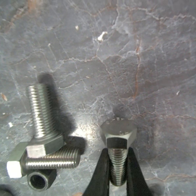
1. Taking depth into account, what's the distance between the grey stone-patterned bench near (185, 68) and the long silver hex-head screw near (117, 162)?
Estimated: 8 cm.
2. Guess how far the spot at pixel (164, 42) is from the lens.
About 7 cm from the camera.
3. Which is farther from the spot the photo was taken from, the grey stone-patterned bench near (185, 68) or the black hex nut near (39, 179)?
The black hex nut is deeper.
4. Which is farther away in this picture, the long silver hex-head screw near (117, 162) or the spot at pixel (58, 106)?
Farther: the spot at pixel (58, 106)
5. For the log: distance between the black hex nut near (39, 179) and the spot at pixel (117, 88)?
Around 11 cm.
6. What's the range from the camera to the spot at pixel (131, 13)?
Roughly 7 cm.
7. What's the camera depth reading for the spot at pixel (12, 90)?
I'd estimate 11 cm.
